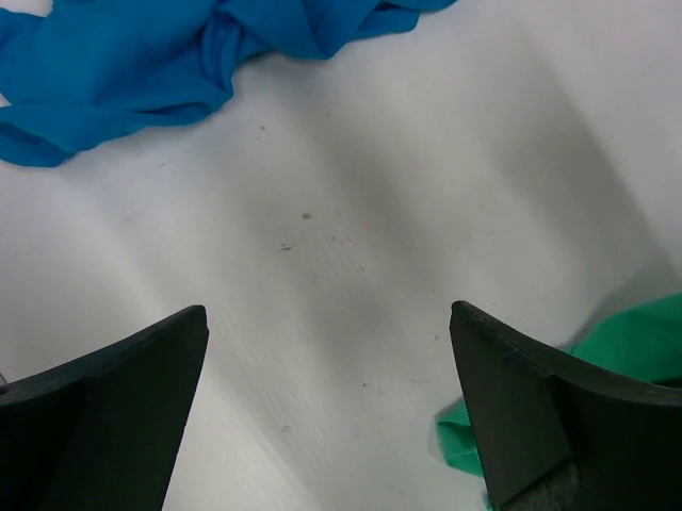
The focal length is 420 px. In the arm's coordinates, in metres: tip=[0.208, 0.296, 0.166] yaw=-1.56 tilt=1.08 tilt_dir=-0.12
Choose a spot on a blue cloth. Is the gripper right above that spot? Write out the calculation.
Blue cloth: at (96, 71)
Where the gripper would land: (285, 325)
Gap right in the image ≈ -0.104 m
Gap up in the image ≈ 0.122 m
Image right, in the arm's axes = (cos(yaw), sin(yaw)) = (cos(-1.56), sin(-1.56)) = (0.011, -1.000)
Image up, in the arm's axes = (-sin(yaw), cos(yaw)) = (1.000, 0.011)
Move = gap right · image right + gap up · image up = -0.104 · (0.011, -1.000) + 0.122 · (1.000, 0.011) = (0.121, 0.105) m
Target = tip + move = (0.208, 0.296) + (0.121, 0.105) = (0.329, 0.401) m
Length of the move = √(0.121² + 0.105²) = 0.160 m
Lined up (within 0.02 m)? 0.160 ≥ 0.02, so no
